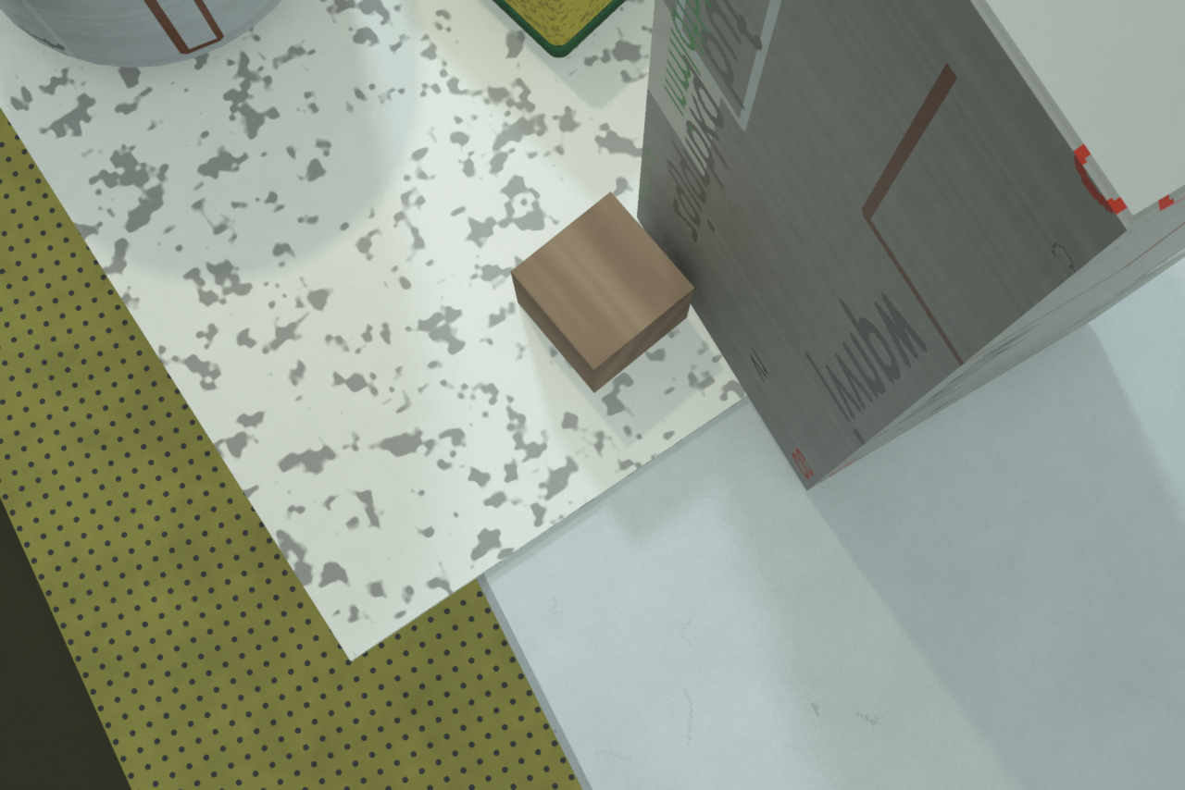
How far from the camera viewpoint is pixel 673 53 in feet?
0.742

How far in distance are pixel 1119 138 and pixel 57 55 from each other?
0.902ft

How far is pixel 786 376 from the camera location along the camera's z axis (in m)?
0.275

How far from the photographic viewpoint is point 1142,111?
0.125 meters

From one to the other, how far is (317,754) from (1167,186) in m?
1.055

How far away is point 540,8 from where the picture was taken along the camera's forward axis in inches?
12.36

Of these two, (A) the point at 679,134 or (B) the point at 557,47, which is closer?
(A) the point at 679,134

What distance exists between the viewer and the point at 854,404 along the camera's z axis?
239mm

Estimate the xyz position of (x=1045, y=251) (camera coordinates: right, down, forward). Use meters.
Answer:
(0.044, -0.014, 0.141)

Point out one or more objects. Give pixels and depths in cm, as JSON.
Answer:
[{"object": "block", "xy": [602, 291], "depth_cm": 29.8}]

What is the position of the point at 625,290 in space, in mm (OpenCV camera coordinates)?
(7, -21, 298)

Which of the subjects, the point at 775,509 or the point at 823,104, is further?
the point at 775,509

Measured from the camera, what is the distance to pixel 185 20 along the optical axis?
31.3 cm

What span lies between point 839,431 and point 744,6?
97 millimetres

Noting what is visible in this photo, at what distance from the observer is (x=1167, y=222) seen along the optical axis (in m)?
0.146

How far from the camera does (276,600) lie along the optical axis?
1127mm

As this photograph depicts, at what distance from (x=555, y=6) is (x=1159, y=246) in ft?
0.529

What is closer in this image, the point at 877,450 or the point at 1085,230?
the point at 1085,230
